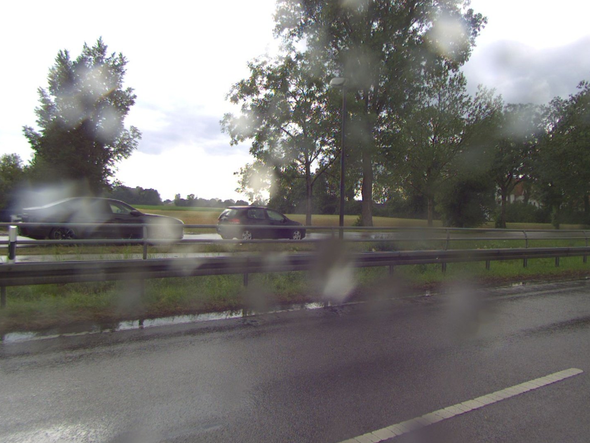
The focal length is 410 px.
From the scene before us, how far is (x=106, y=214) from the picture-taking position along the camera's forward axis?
1298cm

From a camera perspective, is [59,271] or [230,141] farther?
[230,141]

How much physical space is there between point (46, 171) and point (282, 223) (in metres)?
35.4

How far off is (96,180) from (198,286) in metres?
23.8

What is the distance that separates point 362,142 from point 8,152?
49973 millimetres

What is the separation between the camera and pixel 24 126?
2762 cm

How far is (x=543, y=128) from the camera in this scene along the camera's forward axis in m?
44.8

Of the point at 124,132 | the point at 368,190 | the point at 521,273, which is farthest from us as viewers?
the point at 368,190

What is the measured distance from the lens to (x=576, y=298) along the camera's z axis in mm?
8219

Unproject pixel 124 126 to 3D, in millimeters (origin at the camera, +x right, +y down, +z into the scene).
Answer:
(-12924, -6869, 29931)

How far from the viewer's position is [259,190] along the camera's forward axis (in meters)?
27.3

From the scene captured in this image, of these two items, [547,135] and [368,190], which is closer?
[368,190]

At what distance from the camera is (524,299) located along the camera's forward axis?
796 centimetres

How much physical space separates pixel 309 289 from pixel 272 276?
1.21 metres

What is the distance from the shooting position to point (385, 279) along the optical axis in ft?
30.9

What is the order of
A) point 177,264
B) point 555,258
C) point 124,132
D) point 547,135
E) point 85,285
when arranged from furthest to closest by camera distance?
point 547,135, point 124,132, point 555,258, point 85,285, point 177,264

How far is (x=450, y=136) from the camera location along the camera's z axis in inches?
1519

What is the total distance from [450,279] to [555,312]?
3.12 meters

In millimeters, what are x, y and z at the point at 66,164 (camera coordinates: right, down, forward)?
(-15881, -3773, 27252)

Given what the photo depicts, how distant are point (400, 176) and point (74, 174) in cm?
2544

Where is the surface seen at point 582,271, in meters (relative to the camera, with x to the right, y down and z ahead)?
(9.23, 1.54, 13.68)

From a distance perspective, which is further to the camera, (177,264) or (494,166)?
(494,166)

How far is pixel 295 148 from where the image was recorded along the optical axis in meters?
27.2
